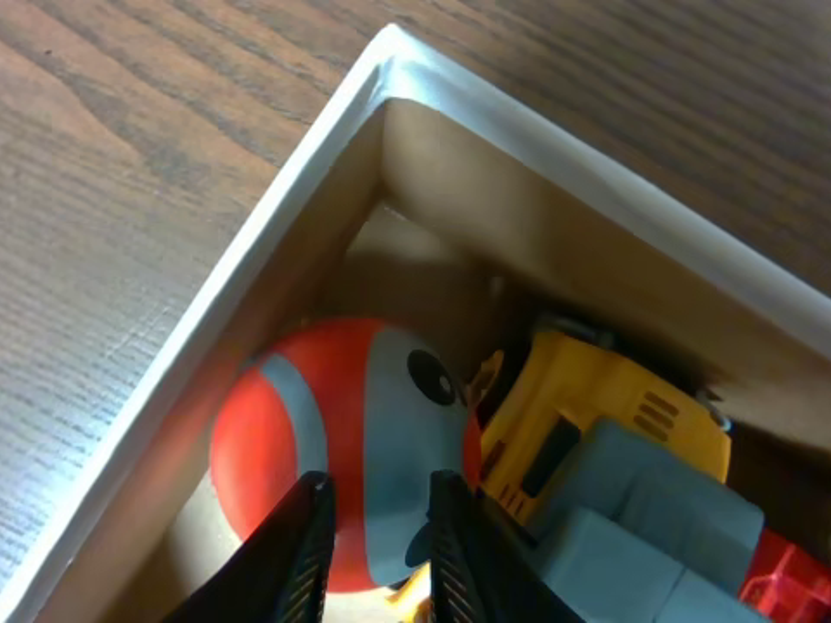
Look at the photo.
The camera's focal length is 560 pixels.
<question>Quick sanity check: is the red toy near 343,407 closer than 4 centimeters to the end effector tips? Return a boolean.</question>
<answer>true</answer>
